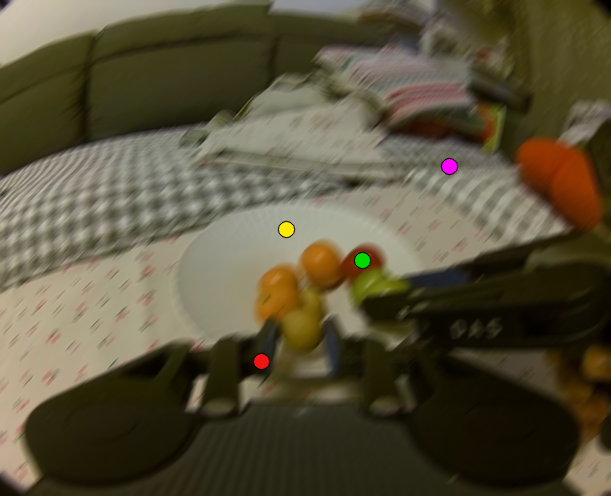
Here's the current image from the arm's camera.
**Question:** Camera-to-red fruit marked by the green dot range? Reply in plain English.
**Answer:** It's about 23.2 cm away.

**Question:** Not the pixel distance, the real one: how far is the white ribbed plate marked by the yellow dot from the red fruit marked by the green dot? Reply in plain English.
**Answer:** My estimate is 10.8 cm.

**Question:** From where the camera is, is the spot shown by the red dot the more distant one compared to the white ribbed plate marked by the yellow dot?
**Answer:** no

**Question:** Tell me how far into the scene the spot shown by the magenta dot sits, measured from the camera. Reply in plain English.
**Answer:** I'd say 54.4 cm.

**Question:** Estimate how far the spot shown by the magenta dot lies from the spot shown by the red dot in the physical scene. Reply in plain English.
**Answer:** I get 59.2 cm.

